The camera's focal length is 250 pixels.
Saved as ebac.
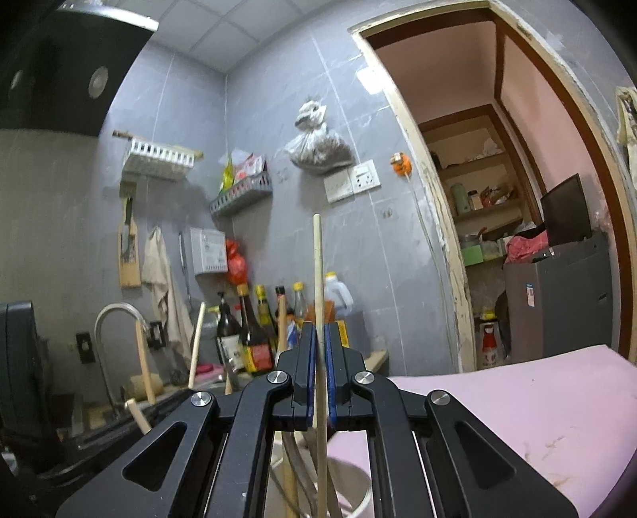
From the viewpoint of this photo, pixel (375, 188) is 66.4 cm away.
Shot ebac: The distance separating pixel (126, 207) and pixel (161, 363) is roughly 49.6 cm.
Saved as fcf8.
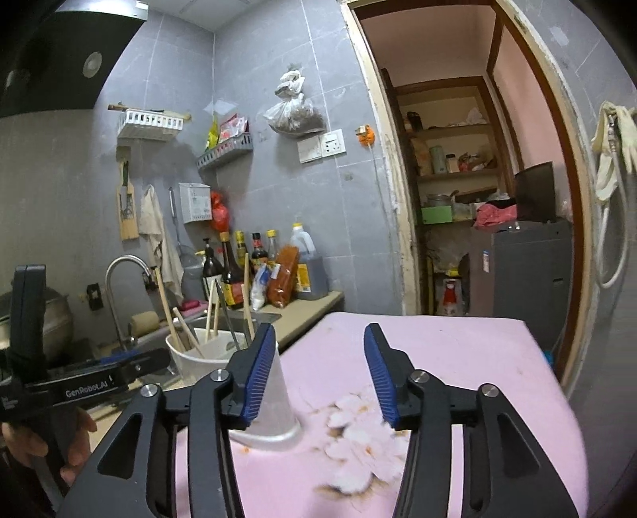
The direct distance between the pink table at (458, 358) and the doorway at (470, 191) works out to 172.3 cm.
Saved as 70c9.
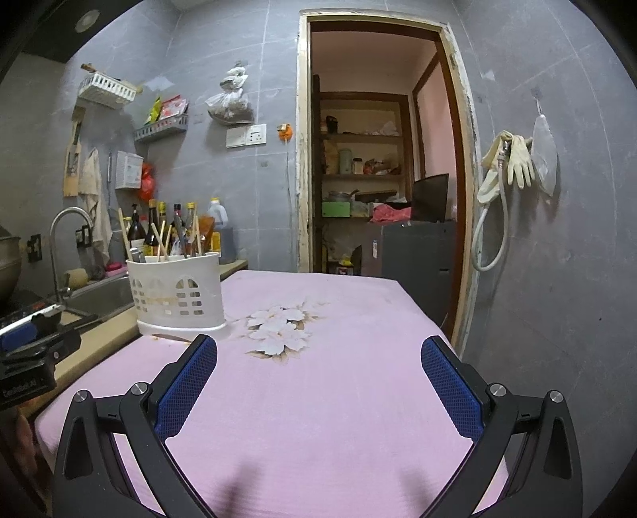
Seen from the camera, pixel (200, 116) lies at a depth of 84.1 cm.
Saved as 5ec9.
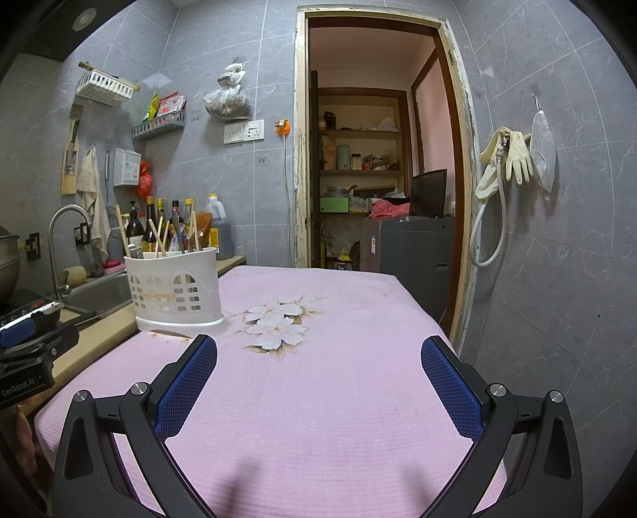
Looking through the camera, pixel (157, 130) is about 77.9 cm away.
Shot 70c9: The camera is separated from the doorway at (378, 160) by 205.1 cm.
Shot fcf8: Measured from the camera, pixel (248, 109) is 86.5 cm away.
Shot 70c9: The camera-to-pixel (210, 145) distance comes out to 86.7 cm.
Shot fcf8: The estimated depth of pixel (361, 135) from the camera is 67.7 cm.
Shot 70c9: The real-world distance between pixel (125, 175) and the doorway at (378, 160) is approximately 199.0 cm.
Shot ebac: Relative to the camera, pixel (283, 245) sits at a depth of 83.6 cm.
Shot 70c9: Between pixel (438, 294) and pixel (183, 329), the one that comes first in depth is pixel (183, 329).
